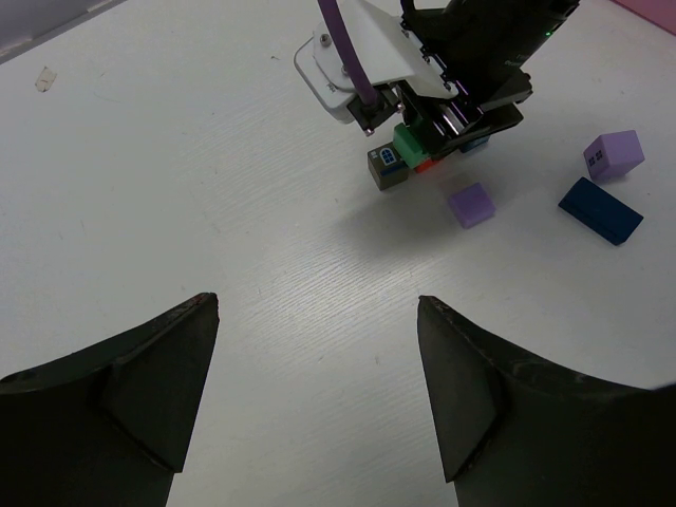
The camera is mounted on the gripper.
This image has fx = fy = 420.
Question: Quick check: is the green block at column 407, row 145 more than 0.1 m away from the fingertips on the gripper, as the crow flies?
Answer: Yes.

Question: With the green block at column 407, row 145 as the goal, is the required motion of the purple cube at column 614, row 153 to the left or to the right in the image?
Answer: left

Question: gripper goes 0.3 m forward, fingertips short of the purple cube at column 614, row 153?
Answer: No.

